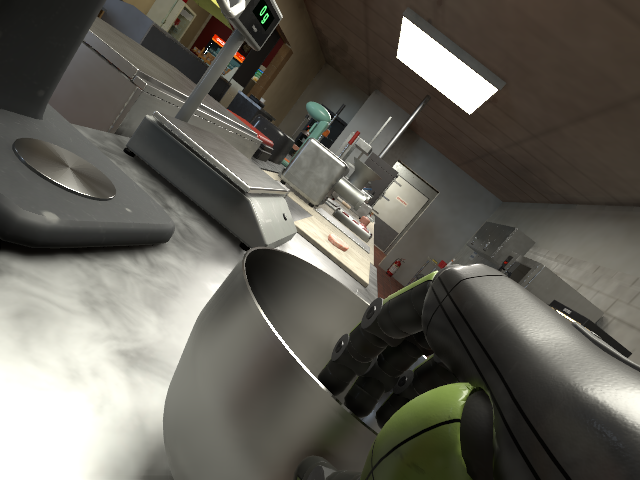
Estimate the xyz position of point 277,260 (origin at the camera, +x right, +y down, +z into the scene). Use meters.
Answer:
(-0.034, 0.016, 0.326)

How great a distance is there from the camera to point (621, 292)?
3.56 meters

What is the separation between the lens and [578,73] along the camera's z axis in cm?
299.7

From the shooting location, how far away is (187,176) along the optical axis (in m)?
0.76

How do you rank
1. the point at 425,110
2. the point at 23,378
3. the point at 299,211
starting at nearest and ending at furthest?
the point at 23,378
the point at 299,211
the point at 425,110

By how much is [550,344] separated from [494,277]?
0.04m

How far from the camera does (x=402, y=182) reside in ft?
39.80

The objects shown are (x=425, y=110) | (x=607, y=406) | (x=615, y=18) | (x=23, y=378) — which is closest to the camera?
(x=607, y=406)

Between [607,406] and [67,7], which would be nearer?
[607,406]

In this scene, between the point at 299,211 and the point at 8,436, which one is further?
the point at 299,211

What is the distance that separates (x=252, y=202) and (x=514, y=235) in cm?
585.6

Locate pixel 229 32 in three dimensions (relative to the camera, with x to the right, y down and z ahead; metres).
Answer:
(-3.250, -7.451, 14.694)

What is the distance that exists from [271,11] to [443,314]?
92.2cm

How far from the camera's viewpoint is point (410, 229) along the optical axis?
29.755 ft

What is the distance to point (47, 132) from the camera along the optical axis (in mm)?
518

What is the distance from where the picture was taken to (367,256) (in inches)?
74.00

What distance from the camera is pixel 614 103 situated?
300.9 centimetres

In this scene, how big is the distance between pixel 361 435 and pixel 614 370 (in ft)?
0.40

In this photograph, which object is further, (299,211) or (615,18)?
(615,18)

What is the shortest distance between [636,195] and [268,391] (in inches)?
198.06

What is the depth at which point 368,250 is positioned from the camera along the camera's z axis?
2.03m

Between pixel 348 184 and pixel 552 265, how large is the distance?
3.99m

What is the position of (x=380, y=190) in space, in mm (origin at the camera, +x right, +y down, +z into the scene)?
(876, -717, 5924)
